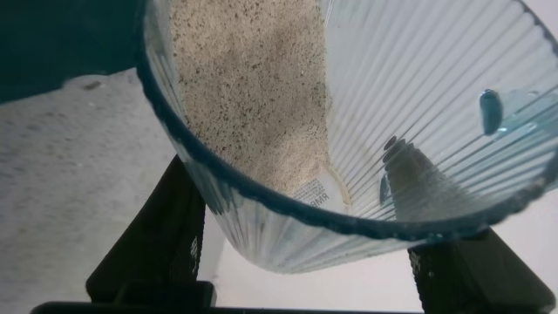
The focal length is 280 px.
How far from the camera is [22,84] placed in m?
0.142

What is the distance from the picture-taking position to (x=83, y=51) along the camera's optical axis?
15.9 centimetres

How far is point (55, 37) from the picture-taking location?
0.142 metres

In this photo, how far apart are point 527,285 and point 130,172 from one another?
0.280 m

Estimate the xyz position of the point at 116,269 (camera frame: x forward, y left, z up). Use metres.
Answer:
(0.066, 0.038, -0.026)

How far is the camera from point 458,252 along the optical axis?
0.247 feet

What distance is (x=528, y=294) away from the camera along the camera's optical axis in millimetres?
64

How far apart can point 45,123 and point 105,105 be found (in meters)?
0.038

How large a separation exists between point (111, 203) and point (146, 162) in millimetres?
50

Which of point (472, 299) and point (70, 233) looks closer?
point (472, 299)

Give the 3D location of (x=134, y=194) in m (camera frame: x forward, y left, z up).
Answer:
(0.293, 0.148, -0.036)

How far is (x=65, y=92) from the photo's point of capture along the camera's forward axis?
0.539 feet

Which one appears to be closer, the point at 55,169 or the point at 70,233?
the point at 55,169

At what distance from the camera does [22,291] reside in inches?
9.21

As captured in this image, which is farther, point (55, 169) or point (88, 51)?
point (55, 169)

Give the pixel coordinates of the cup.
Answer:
[418, 113]

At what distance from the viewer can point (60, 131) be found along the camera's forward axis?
17.6 centimetres

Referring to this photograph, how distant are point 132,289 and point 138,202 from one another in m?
0.277
